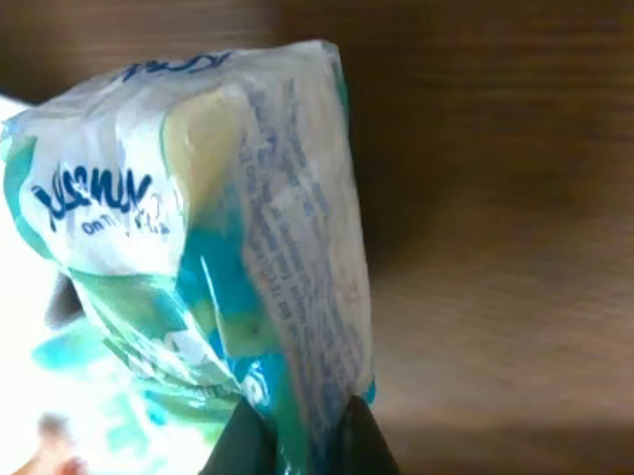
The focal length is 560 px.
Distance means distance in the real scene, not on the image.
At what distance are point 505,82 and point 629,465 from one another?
7.0 centimetres

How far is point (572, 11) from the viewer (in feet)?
0.25

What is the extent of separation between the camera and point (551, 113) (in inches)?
3.22

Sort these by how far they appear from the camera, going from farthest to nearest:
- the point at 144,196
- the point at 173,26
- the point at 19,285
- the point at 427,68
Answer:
the point at 19,285, the point at 173,26, the point at 427,68, the point at 144,196

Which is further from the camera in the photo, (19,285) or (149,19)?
(19,285)

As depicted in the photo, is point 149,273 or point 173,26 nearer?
point 149,273

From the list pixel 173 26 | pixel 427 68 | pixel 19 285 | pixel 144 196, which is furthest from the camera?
pixel 19 285

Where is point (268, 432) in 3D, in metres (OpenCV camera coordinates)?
(-0.007, 0.028, 0.080)

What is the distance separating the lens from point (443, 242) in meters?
0.10

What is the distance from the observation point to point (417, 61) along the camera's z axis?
0.09 m

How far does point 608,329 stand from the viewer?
0.299 feet

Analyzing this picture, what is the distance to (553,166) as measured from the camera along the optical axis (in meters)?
0.09

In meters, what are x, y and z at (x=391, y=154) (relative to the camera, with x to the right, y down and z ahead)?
(0.013, -0.015, 0.099)

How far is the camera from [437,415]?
0.12m

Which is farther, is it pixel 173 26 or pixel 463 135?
pixel 173 26

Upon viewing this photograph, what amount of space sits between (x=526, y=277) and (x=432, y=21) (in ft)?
0.15

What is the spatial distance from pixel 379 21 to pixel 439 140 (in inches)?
0.86

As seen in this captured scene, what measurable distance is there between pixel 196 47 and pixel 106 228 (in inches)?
2.17

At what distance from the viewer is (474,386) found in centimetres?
11.1

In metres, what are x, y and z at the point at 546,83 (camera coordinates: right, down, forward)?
(0.033, -0.022, 0.080)

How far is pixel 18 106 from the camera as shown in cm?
14.0

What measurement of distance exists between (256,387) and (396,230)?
0.145ft
